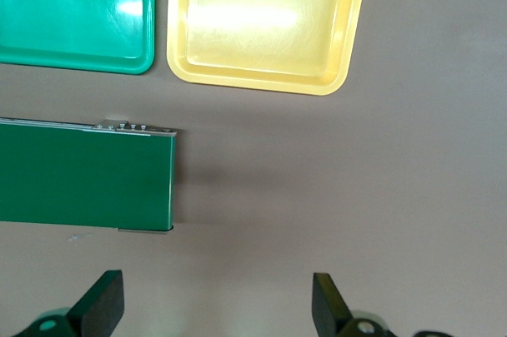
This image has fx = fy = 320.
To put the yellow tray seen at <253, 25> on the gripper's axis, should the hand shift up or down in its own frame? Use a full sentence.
To aim directly at the yellow tray seen at <253, 25>, the end effector must shift, in its own frame, up.
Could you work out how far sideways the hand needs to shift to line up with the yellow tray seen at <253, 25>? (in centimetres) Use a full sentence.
Relative to the jaws, the side-to-side position of the yellow tray seen at <253, 25> is 3 centimetres to the right.
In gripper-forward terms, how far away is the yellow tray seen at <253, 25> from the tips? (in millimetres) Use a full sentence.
To be level with the yellow tray seen at <253, 25>, the gripper must still advance 337 millimetres.
